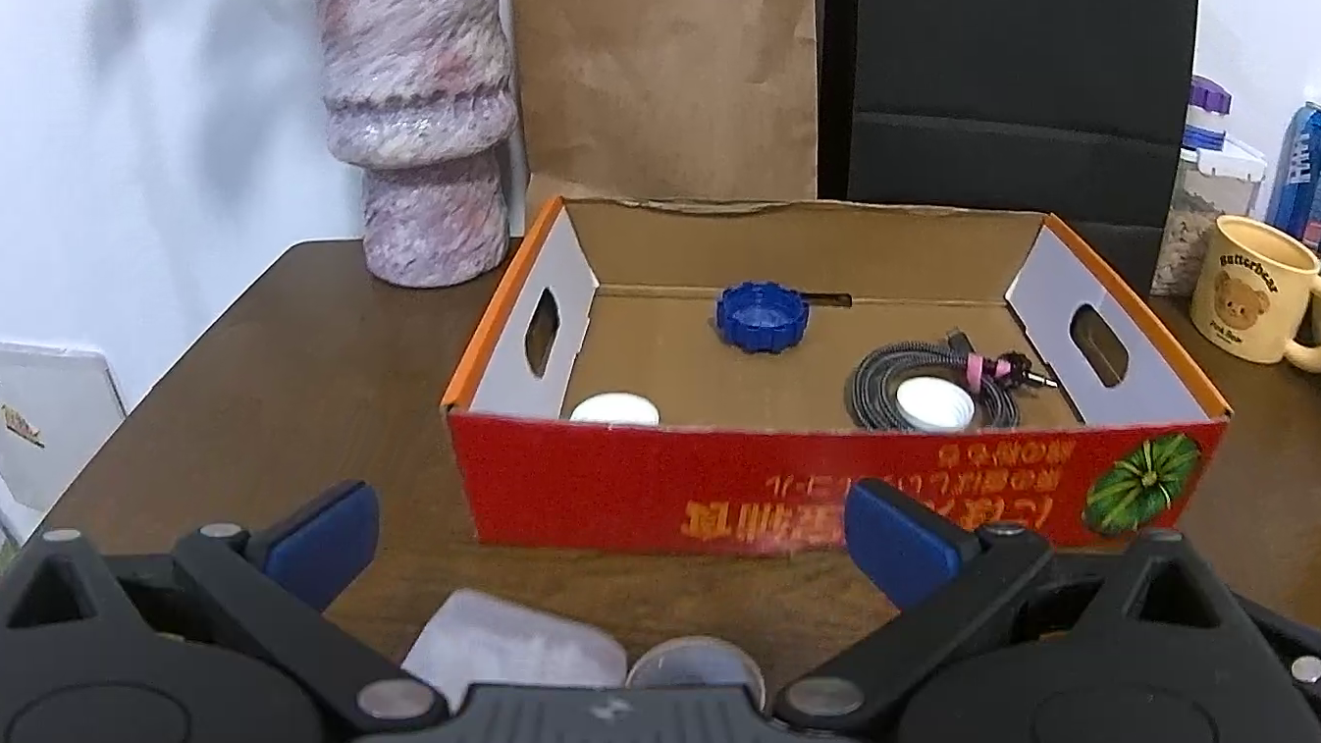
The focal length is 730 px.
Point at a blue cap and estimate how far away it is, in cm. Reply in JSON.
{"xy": [763, 318], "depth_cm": 41.5}
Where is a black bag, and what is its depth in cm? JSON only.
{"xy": [1011, 24], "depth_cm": 38.0}
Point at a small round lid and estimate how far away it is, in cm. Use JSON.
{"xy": [694, 666], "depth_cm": 21.5}
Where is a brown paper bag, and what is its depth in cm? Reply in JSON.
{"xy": [667, 43], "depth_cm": 45.6}
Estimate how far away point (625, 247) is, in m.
0.468
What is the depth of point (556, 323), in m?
0.396
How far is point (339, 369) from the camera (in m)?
0.419
